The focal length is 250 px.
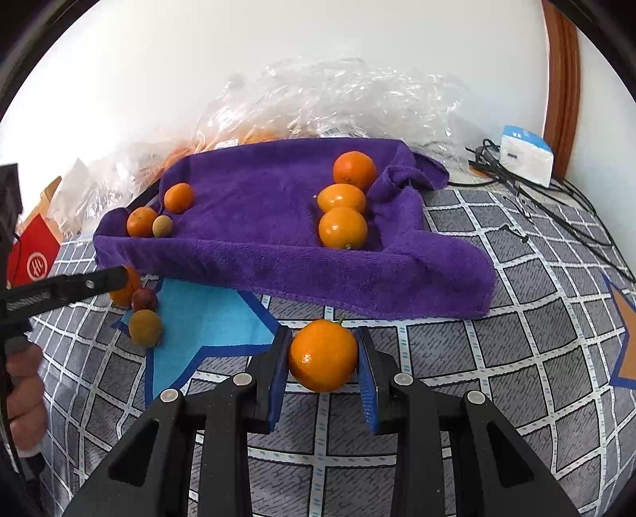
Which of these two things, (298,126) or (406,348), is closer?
(406,348)

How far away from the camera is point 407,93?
10.61 inches

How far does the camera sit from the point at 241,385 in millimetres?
73

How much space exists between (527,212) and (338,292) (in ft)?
0.767

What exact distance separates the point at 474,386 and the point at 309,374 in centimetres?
8.6

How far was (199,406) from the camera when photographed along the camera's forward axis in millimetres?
66

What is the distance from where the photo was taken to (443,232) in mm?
181

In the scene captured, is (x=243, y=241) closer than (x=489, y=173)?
Yes

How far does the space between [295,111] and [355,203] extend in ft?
0.875

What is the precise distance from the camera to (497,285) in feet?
0.454

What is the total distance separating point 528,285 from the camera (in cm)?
13.0

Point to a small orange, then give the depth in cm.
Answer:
[323,355], 9.4 cm

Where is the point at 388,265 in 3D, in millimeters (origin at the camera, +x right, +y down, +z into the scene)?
(34, -3, 121)

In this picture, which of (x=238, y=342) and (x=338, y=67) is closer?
(x=238, y=342)

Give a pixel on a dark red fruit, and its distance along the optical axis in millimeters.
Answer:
(144, 299), 150 millimeters

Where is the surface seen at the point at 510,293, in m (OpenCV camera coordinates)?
(0.129, 0.015, 0.132)

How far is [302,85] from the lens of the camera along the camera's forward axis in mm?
318

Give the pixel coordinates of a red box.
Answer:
[34,254]

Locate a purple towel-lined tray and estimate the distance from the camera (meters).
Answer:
(278,254), 0.135 meters

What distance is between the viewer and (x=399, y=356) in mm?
122

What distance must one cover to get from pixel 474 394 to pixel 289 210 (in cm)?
19.8
